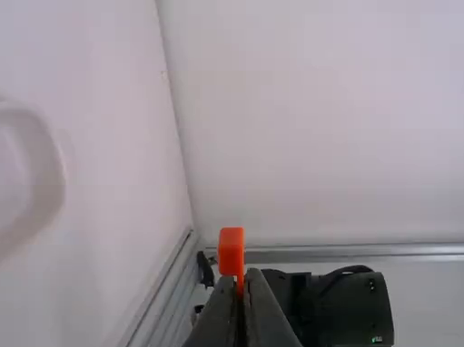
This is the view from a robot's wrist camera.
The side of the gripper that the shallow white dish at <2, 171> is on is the left.
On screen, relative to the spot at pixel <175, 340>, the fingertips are higher.
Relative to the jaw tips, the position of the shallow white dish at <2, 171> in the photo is higher.
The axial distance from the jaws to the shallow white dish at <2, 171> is 10.3 inches.
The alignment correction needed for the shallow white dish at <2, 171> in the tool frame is 10.0 inches left and 4.0 inches down.
